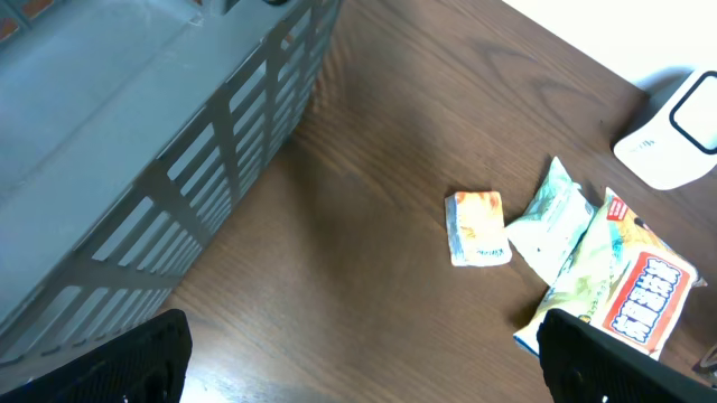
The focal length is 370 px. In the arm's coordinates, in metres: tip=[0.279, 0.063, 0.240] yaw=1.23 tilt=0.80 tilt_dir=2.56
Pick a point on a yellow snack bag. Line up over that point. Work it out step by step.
Yellow snack bag: pixel (625, 280)
Going straight down, the gripper lands at: (293, 323)
Offset right in the image: about 0.316 m
Offset up in the image: about 0.041 m
Image right, in the arm's axes = (cos(yaw), sin(yaw)) = (cos(1.23), sin(1.23)) = (0.334, 0.942)
Image up, in the arm's axes = (-sin(yaw), cos(yaw)) = (-0.942, 0.334)
Move = offset right * image right + offset up * image up = 0.316 * (0.334, 0.942) + 0.041 * (-0.942, 0.334) = (0.067, 0.311) m
New position = tip + move = (0.279, 0.063) + (0.067, 0.311) = (0.346, 0.374) m
Distance to move = sqrt(0.067^2 + 0.311^2) = 0.318 m
Lined up to begin with (within 0.02 m)? 0.318 >= 0.02, so no
